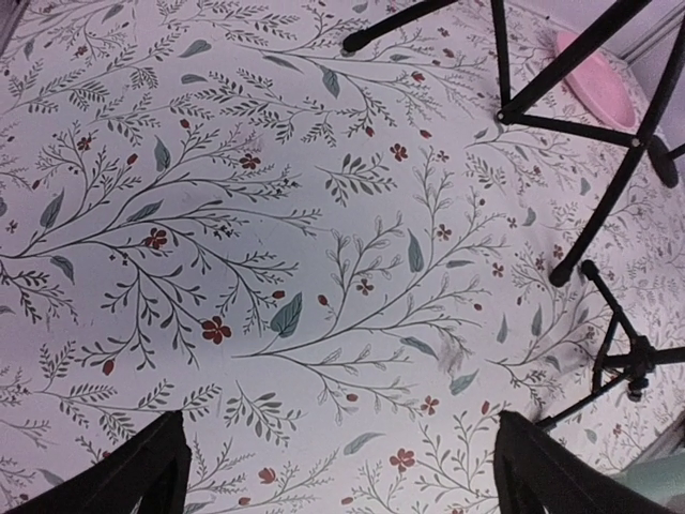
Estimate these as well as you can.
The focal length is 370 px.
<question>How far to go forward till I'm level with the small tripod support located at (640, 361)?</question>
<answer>Ignoring sideways offset, the small tripod support located at (640, 361) is ahead of the fingertips along the gripper's axis by 11.3 centimeters.</answer>
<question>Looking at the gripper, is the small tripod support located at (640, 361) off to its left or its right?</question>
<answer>To grasp the small tripod support located at (640, 361), the jaws have to slide right.</answer>
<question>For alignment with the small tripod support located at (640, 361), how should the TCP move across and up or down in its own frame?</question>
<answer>The sideways and vertical offset from the gripper's axis to the small tripod support located at (640, 361) is 26.9 centimeters right and 10.4 centimeters down.</answer>
